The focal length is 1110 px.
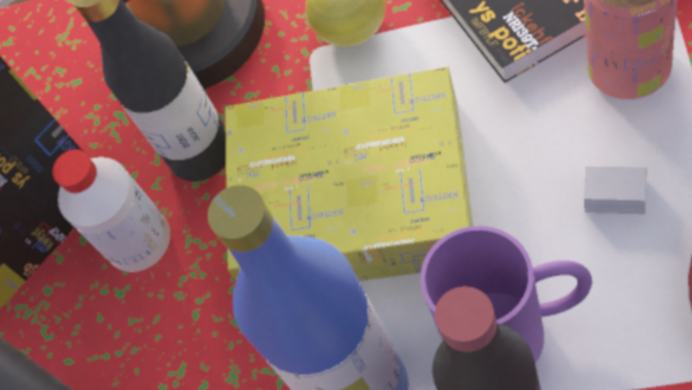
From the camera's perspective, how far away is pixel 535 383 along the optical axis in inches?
26.11

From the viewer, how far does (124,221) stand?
0.838 meters

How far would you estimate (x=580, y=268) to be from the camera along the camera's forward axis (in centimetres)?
73.0

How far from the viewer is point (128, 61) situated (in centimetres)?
78.7

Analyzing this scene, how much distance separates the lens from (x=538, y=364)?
799mm

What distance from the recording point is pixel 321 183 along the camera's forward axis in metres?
0.838

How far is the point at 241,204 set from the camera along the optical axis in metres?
0.558
